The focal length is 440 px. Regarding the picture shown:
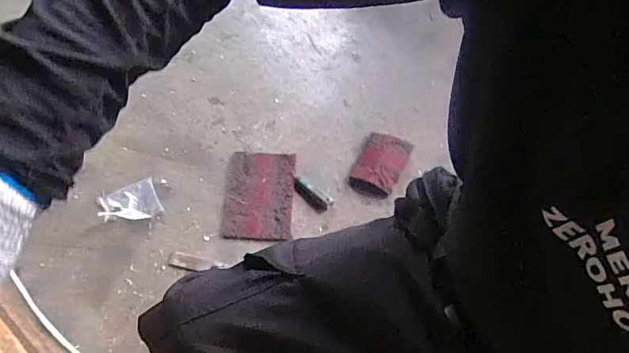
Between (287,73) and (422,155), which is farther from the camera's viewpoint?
(287,73)

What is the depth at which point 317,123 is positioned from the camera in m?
1.090

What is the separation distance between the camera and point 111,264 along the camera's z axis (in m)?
0.939

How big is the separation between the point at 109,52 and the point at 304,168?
80.5 centimetres

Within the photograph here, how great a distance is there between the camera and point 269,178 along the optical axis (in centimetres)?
101.6

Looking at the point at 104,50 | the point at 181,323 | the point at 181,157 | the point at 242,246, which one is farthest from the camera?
the point at 181,157

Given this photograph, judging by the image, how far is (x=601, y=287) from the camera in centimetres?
25.6

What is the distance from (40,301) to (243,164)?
1.645 feet

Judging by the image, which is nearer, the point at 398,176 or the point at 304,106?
the point at 398,176

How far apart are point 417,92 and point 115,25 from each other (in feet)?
3.061

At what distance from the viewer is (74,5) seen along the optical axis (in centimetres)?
23.0

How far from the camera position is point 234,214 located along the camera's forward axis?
98.8cm

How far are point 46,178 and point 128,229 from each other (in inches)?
31.39

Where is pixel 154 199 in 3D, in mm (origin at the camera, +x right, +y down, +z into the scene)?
(-359, 53, 999)

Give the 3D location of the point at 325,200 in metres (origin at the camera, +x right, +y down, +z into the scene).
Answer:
(0.026, 0.054, 0.994)

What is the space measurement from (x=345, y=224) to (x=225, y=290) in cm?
52.9

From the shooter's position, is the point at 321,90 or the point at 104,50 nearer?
the point at 104,50

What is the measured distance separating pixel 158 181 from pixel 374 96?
0.555 meters

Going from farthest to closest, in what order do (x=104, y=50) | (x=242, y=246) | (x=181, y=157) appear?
(x=181, y=157)
(x=242, y=246)
(x=104, y=50)

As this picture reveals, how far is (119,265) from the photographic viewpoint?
93.7cm

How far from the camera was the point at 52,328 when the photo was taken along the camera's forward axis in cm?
87.9

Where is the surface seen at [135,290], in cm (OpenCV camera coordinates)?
(-36.8, 23.4, 91.6)

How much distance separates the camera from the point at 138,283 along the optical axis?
0.922 meters
